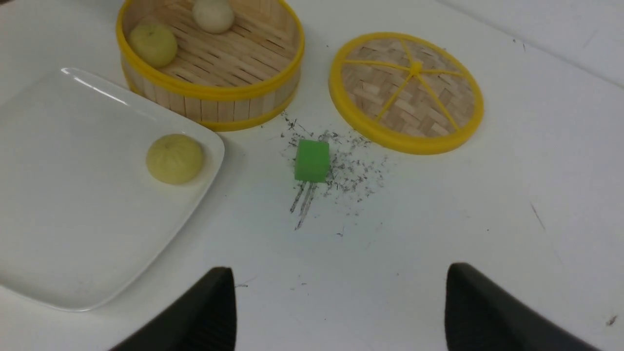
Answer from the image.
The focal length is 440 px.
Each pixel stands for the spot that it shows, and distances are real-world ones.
### What is the direct line distance between the spot at 582,192 and the spot at 458,179?
17.2 cm.

### What is the direct line distance between the spot at 477,296 and the spot at 161,306?
36.7 cm.

### What is the direct line distance between the spot at 358,315 and the spot at 529,336?
36.7 cm.

### Give the range difference of the spot at 458,179 relative to the spot at 358,315.
12.4 cm.

### does the camera sit more than 110 cm from the spot at 582,192
No.

